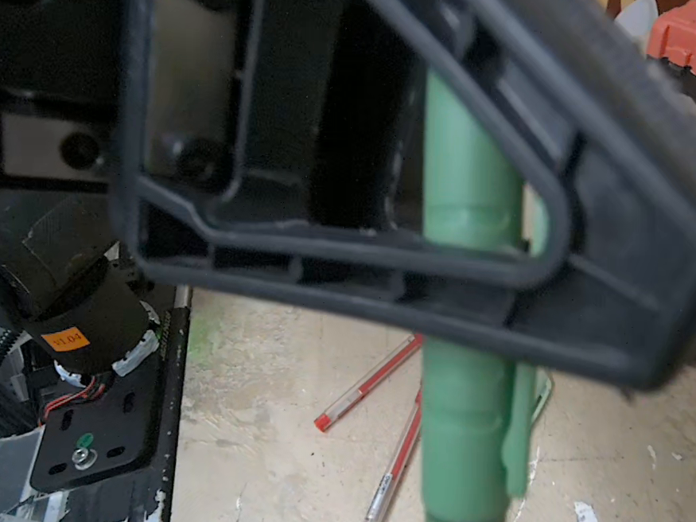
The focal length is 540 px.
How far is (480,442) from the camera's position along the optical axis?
6.5 centimetres

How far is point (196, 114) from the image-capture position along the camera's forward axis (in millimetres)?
82

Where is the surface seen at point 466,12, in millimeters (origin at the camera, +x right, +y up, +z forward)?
(12, 22, 52)

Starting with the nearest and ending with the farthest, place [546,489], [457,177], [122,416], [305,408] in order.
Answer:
[457,177], [546,489], [305,408], [122,416]

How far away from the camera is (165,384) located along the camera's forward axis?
39.4 cm

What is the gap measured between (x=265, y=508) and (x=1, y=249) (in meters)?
0.19

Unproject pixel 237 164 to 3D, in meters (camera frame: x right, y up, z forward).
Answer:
(-0.014, 0.012, 0.082)

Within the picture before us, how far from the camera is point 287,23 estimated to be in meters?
0.08

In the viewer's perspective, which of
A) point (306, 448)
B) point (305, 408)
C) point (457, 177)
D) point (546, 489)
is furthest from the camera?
point (305, 408)

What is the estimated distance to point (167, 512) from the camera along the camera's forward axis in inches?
12.86

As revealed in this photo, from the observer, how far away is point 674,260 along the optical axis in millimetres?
40

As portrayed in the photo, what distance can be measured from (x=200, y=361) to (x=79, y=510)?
11.0 centimetres

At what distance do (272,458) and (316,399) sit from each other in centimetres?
4.4

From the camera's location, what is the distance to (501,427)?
0.07 metres

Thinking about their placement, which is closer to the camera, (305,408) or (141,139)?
(141,139)

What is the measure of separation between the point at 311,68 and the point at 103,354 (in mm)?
354

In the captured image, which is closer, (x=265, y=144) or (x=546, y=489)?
(x=265, y=144)

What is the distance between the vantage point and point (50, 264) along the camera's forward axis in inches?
13.34

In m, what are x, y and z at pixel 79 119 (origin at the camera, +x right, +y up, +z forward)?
(-0.040, 0.020, 0.096)

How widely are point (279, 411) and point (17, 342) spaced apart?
0.669ft

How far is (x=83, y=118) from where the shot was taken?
0.10 m

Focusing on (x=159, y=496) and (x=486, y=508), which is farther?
(x=159, y=496)

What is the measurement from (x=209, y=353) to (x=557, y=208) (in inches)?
15.16
